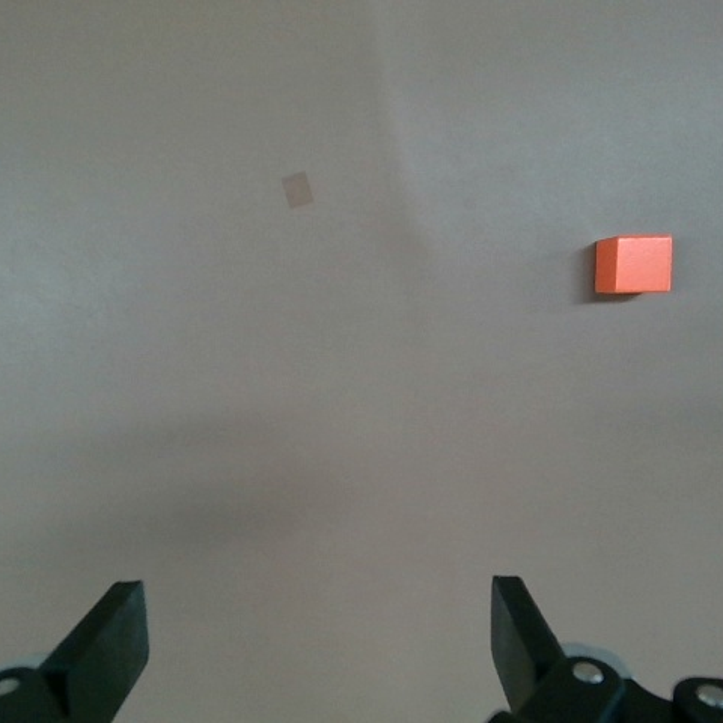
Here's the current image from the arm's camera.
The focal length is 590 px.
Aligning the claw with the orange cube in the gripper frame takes 24.7 centimeters to the right and 12.2 centimeters up.
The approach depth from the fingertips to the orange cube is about 35.0 centimeters.
